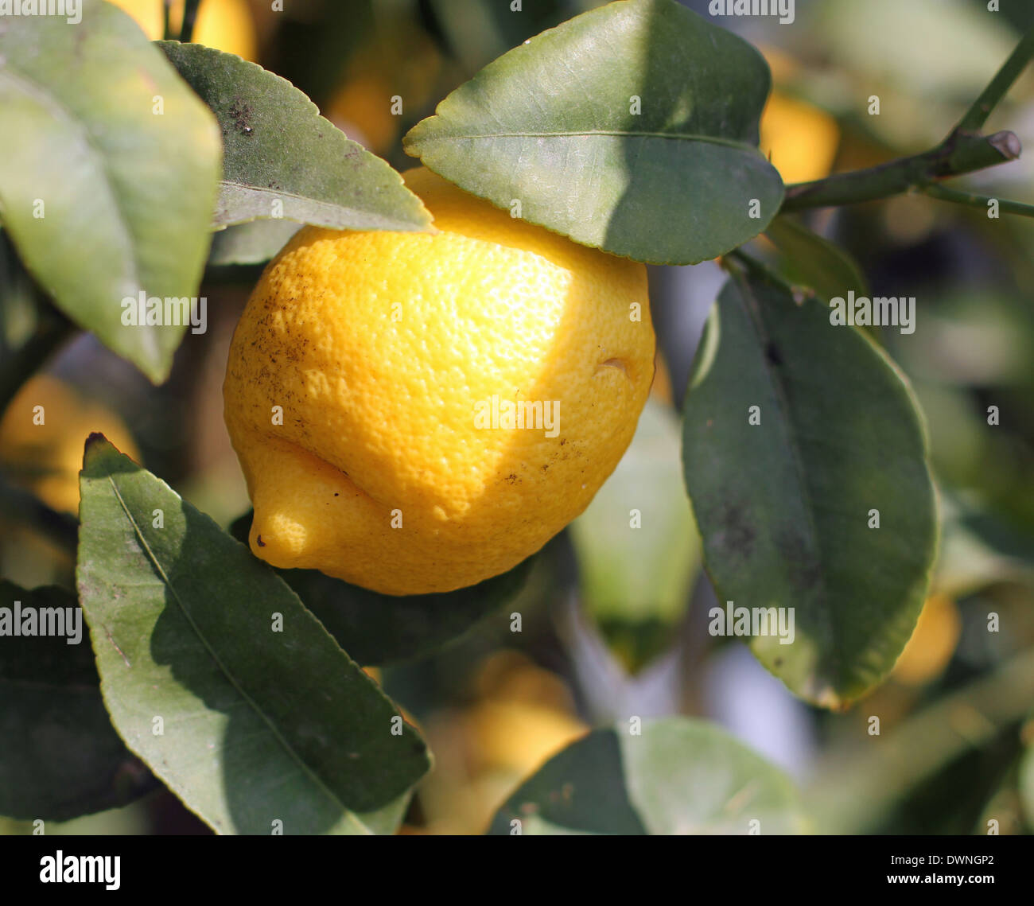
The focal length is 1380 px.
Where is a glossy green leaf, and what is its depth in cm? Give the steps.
Position in the image: (810, 487)
Edges: (757, 273), (859, 695)
Size in pixels = sqrt((859 - 757)**2 + (695 - 273)**2) = 434 px
Actual size ~ 7.8 cm
Depth = focal length * actual size / size in pixels = 1380 * 7.8 / 434 = 24.8 cm
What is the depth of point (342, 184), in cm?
20.0
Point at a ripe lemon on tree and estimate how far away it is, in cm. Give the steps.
Position in the image: (434, 394)
Edges: (248, 490), (645, 282)
Size in pixels = sqrt((645 - 248)**2 + (490 - 282)**2) = 448 px
Actual size ~ 6.9 cm
Depth = focal length * actual size / size in pixels = 1380 * 6.9 / 448 = 21.3 cm
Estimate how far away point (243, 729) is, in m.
0.22
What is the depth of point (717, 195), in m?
0.23
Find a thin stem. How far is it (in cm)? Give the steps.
Position in the image: (906, 172)
Edges: (784, 205), (1017, 141)
Size in pixels = sqrt((1017 - 784)**2 + (205 - 141)**2) = 242 px
Actual size ~ 4.2 cm
Depth = focal length * actual size / size in pixels = 1380 * 4.2 / 242 = 24.0 cm
